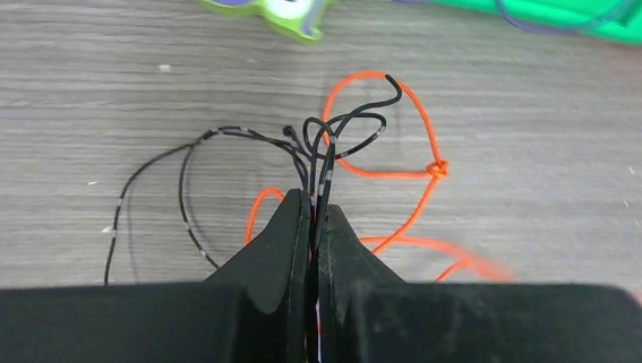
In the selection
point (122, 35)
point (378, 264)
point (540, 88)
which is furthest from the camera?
point (540, 88)

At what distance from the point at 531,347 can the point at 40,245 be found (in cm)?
21.9

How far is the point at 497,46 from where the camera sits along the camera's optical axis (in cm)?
21.6

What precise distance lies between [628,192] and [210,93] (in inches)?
7.87

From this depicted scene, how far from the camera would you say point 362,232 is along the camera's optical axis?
0.722 ft

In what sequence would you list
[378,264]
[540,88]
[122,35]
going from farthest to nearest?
[540,88], [122,35], [378,264]

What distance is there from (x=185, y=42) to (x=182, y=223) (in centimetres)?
7.7

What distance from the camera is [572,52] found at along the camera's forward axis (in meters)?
0.220

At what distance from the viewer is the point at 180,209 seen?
21.0cm

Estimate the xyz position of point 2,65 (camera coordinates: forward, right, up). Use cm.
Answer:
(19.6, -13.0, 4.8)

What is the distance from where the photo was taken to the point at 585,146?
0.741ft

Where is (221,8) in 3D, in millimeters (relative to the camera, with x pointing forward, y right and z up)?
(190, -39, 68)

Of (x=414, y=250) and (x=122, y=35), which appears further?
(x=414, y=250)

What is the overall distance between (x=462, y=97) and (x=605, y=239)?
98 millimetres

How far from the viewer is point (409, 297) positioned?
36 millimetres

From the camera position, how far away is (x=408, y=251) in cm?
22.3

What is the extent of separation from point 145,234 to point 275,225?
0.113m

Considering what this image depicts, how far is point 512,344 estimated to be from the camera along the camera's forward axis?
3.3 cm

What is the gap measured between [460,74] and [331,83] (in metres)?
0.058

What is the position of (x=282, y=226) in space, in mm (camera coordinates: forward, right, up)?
(117, -9, -11)

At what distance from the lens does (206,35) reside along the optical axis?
0.666ft

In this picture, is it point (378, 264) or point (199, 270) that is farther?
point (199, 270)

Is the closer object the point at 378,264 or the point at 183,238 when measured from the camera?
the point at 378,264
